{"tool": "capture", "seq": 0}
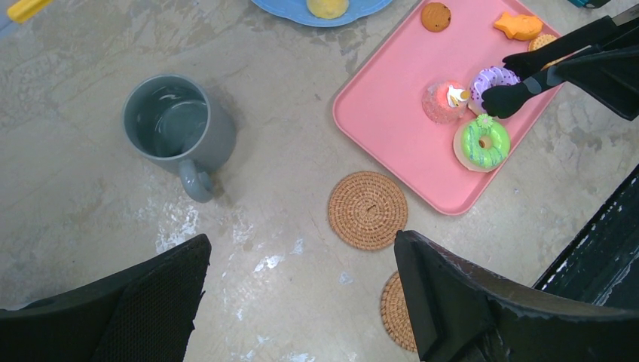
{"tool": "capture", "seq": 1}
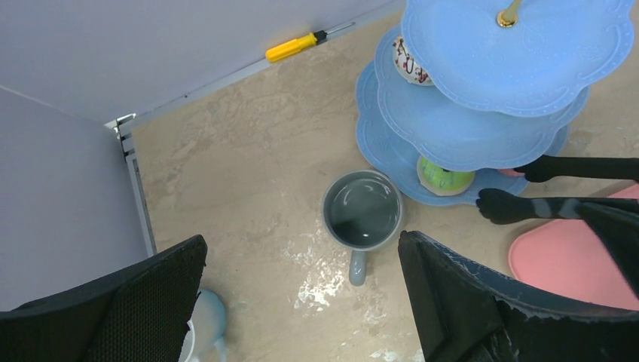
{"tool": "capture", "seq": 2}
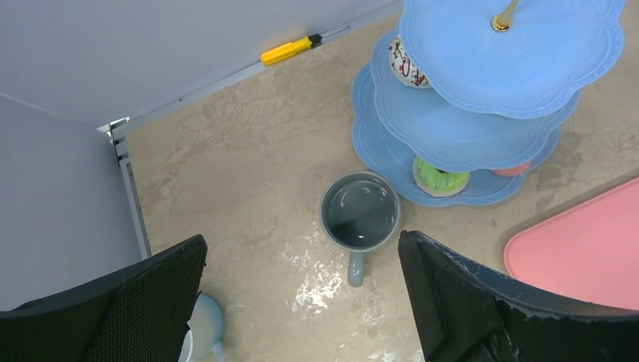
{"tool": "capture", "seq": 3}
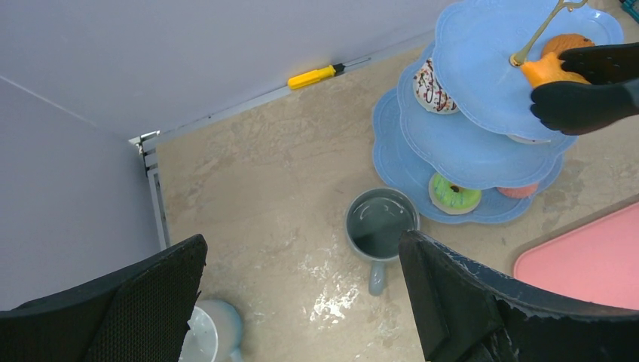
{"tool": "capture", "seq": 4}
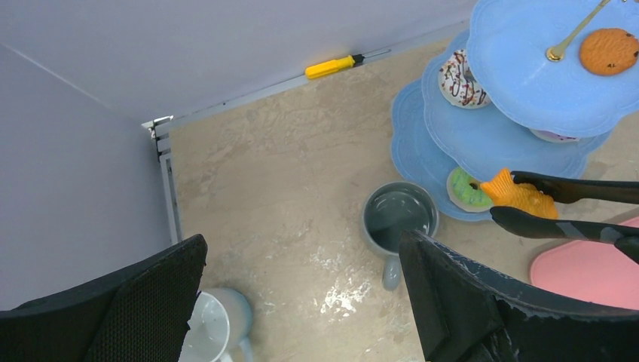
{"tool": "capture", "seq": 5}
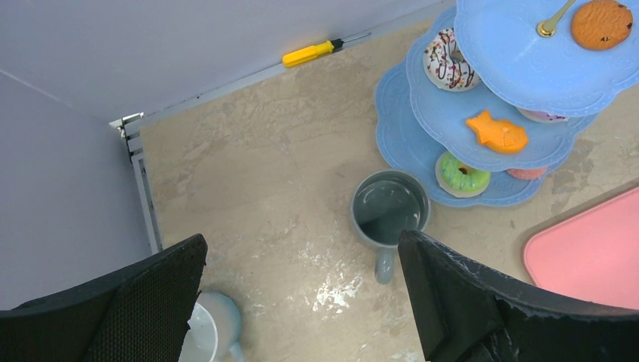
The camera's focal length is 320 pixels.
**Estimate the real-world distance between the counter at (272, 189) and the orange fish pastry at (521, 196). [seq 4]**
349 mm or so.

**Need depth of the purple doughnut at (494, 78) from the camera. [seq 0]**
The purple doughnut at (494, 78) sits about 403 mm away.

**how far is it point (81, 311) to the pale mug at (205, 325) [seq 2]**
About 381 mm.

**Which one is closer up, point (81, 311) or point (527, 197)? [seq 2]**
The nearer one is point (81, 311).

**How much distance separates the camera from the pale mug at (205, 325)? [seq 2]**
Roughly 404 mm.

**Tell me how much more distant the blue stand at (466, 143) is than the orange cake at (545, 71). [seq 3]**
Depth difference is 170 mm.

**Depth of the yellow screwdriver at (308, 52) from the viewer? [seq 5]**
Depth: 514 mm.

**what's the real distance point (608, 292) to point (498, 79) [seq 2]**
I get 319 mm.

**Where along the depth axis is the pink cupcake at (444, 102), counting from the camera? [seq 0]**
Looks like 403 mm.

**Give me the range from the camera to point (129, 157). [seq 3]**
The camera is 571 mm from point (129, 157).

